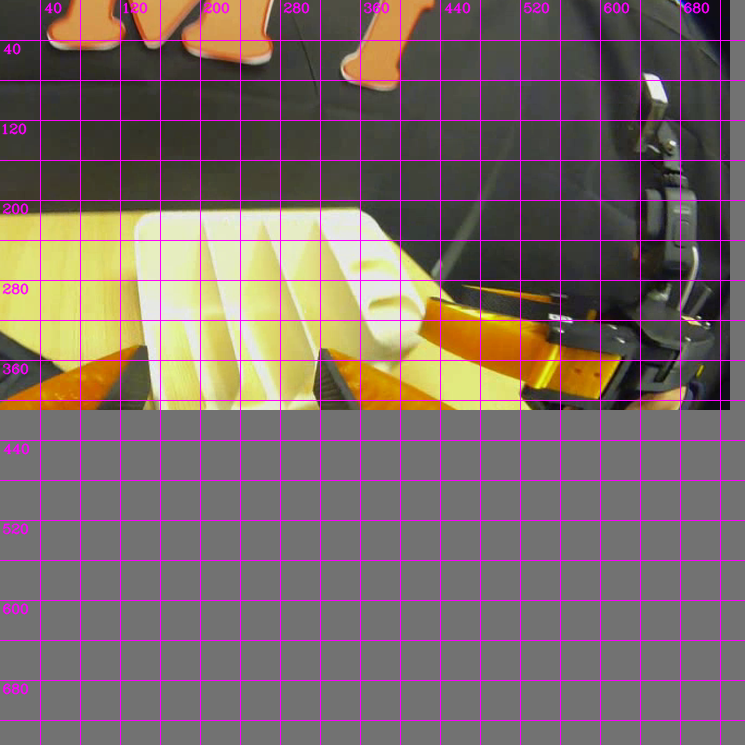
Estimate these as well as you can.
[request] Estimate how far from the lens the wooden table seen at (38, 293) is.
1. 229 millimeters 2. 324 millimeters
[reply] 2
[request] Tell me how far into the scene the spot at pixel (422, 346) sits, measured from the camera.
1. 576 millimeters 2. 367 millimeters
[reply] 1
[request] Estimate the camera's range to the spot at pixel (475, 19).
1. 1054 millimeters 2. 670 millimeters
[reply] 2
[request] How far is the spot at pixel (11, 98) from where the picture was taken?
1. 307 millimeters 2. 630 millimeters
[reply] 1
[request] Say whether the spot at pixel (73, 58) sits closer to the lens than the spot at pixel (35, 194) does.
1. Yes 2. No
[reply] 1
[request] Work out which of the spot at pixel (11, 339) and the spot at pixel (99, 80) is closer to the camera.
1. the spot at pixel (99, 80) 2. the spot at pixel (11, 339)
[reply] 2
